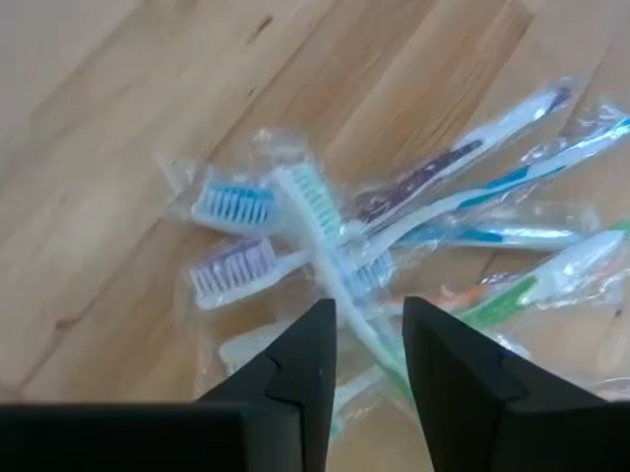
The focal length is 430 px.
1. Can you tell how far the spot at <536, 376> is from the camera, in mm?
63 mm.
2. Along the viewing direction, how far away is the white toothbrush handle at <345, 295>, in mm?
Roughly 156 mm from the viewpoint.
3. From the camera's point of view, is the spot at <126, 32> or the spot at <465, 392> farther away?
The spot at <126, 32> is more distant.
